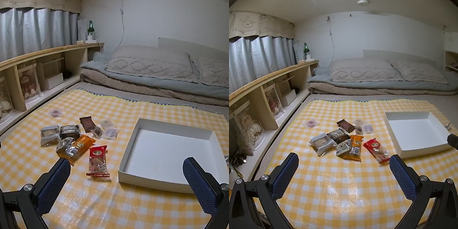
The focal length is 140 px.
- direct distance the orange packet at (78, 148)–point (217, 88) (centimeters): 96.1
- the orange packet at (78, 148) camera depth (centimeters): 41.4
- farther one between point (145, 97) and the red packet at (98, 162): point (145, 97)
- point (106, 178) distance from viewpoint (centimeters): 34.5
- the empty white box at (170, 157) observed depth (centimeters): 39.9
- farther object (point (112, 196) | point (217, 88)): point (217, 88)
- more distant of point (122, 215) / point (210, 61): point (210, 61)
- point (210, 61) / the empty white box at (170, 157) distance (centimeters): 100.7
